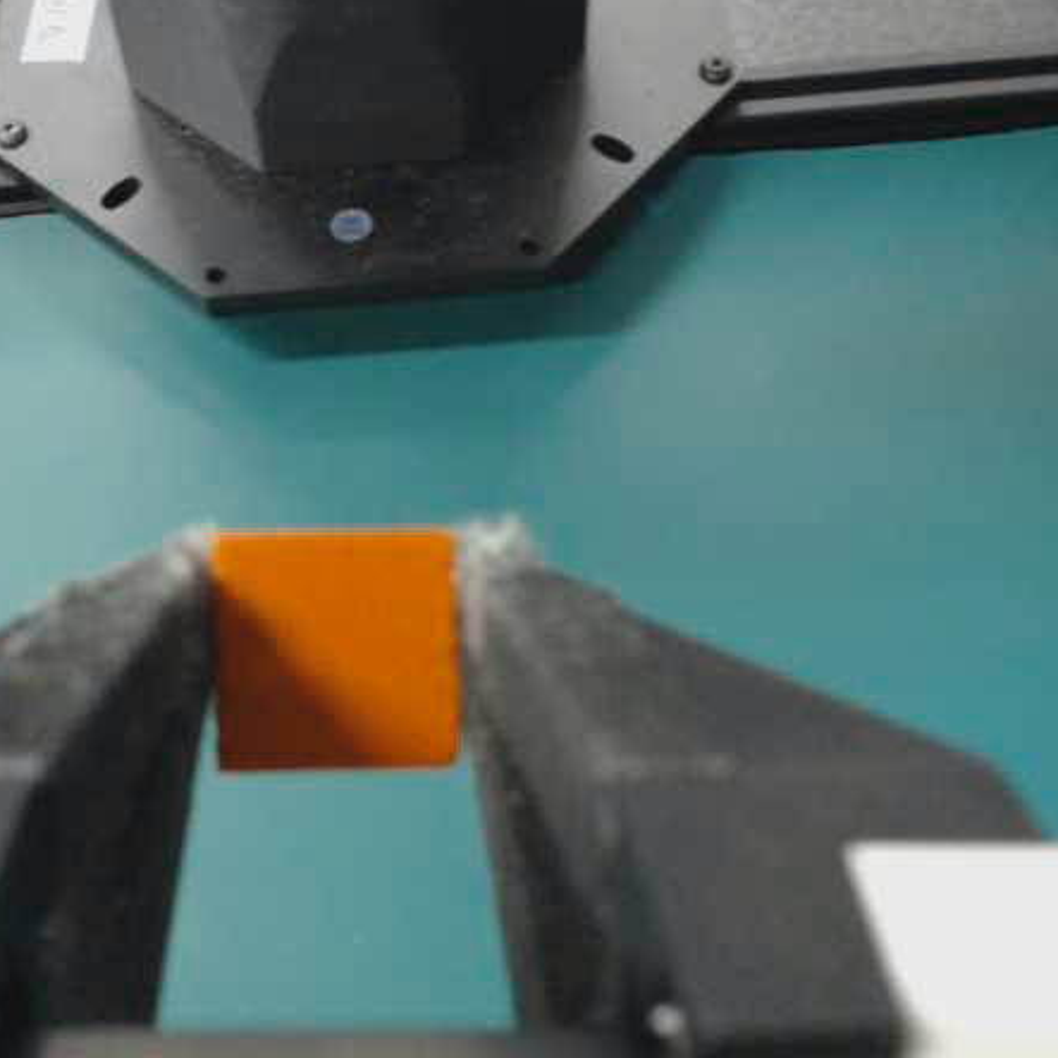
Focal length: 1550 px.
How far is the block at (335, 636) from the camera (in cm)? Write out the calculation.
Physical size ≈ 2.4 cm
Opposite edges: (333, 531), (339, 768)
Size in the image = √((339 - 333)² + (768 - 531)²) = 237 px
Distance from the camera = focal length × physical size / size in the image = 1550 × 2.4 / 237 = 15.7 cm
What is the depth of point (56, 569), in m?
0.377
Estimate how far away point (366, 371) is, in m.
0.404
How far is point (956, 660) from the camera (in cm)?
34.3
